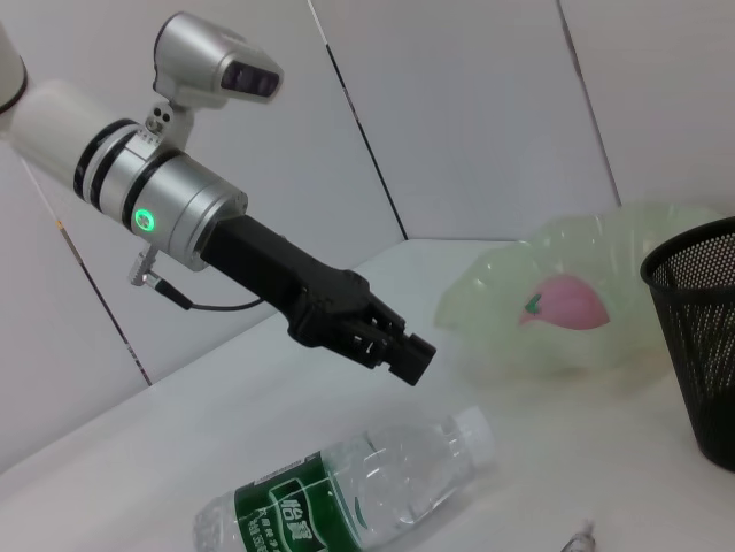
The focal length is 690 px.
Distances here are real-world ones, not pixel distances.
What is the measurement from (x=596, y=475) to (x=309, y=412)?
11.39 inches

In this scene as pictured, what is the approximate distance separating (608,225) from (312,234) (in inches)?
17.91

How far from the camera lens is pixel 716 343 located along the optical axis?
32.1 cm

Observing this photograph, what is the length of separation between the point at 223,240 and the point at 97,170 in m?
0.081

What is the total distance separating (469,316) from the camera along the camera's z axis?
0.565 m

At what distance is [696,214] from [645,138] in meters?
0.090

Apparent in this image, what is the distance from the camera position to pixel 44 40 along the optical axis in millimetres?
777

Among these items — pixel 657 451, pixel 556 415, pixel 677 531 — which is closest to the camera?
pixel 677 531

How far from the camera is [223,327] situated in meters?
0.913

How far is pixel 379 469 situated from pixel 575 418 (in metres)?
0.135

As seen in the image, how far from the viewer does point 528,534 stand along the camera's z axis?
0.365 metres

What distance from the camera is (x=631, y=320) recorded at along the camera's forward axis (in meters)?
0.437

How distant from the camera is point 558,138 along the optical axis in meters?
0.661

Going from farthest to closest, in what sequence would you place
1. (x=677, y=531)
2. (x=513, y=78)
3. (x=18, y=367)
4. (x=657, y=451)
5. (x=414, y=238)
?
1. (x=414, y=238)
2. (x=18, y=367)
3. (x=513, y=78)
4. (x=657, y=451)
5. (x=677, y=531)

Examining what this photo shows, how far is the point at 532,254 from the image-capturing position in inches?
24.23

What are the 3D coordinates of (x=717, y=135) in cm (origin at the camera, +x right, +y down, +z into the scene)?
(25.7, -10.7, 52.8)

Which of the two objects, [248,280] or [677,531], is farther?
[248,280]

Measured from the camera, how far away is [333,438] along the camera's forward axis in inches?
21.61

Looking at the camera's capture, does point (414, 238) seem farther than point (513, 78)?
Yes

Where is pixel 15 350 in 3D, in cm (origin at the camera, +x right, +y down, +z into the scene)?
(-41.2, 8.3, 80.4)

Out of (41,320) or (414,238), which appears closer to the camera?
(41,320)

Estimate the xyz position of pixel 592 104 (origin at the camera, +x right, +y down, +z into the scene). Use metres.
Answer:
(0.188, -0.151, 0.609)

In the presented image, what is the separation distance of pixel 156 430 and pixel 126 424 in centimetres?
7.2
